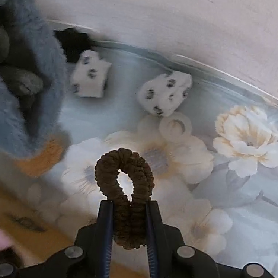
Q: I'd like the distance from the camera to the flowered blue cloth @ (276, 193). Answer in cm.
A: 24.3 centimetres
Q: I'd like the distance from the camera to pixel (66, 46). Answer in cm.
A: 28.7 centimetres
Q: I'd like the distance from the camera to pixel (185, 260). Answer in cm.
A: 7.2 centimetres
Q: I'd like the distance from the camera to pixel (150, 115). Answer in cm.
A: 28.7 centimetres
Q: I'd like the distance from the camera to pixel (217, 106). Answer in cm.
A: 28.3 centimetres
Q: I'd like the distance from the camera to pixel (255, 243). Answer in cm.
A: 22.7 centimetres
